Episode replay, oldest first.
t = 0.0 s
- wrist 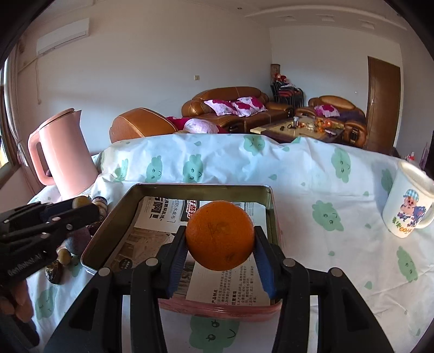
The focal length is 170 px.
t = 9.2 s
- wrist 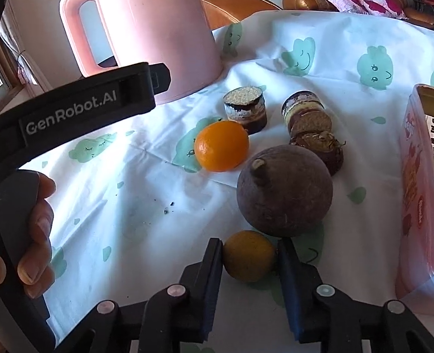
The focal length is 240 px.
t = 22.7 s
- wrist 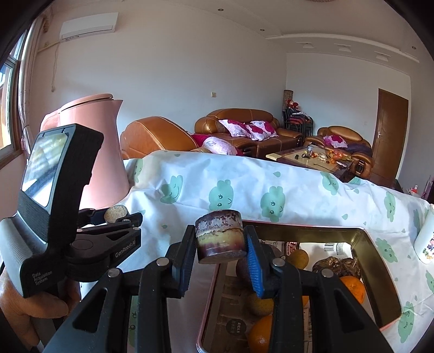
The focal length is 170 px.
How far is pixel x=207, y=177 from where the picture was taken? Pixel x=207, y=177 sits about 0.31 m away.
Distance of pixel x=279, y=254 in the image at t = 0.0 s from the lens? Approximately 0.08 m.
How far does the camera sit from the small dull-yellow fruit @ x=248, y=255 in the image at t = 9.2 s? I'd say 0.11 m.
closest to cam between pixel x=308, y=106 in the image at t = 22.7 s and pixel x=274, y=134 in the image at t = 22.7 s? Looks like pixel x=274, y=134 in the image at t = 22.7 s.
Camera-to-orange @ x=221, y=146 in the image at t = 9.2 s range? Estimated at 0.16 m.
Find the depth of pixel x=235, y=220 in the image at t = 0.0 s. The depth is 0.10 m.
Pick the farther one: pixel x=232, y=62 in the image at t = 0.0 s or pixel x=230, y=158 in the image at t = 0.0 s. The farther one is pixel x=232, y=62 in the image at t = 0.0 s.
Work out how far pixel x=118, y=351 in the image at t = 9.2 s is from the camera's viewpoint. The depth is 0.06 m.
